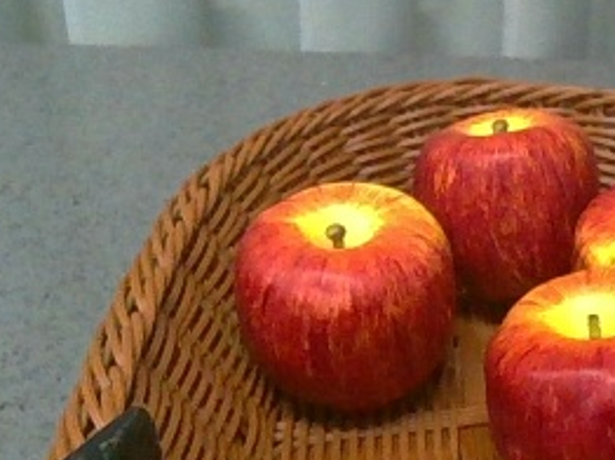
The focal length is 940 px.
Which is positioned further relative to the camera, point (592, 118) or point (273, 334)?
point (592, 118)

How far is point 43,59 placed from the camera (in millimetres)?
665

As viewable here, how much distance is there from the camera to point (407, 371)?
0.29 meters

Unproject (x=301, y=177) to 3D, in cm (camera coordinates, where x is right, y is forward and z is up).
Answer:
(-0.1, 38.3, 2.1)

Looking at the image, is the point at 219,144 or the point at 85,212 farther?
the point at 219,144

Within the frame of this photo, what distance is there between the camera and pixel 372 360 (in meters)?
0.28

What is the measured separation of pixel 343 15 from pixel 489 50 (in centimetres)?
10.8

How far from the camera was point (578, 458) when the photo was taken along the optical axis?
0.783ft

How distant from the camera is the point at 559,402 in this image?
238mm

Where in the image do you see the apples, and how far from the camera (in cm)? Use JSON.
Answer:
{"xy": [604, 393], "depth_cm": 23.3}

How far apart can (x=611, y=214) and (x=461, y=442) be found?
0.09 m

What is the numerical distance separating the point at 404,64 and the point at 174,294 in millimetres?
377

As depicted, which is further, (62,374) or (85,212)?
(85,212)

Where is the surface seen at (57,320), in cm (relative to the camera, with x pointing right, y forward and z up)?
(-9.8, 39.4, -3.6)

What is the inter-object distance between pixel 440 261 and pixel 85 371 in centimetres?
10.9

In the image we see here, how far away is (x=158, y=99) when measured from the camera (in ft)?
1.94

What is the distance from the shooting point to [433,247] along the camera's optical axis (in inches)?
11.51

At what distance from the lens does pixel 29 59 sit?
66.6 centimetres
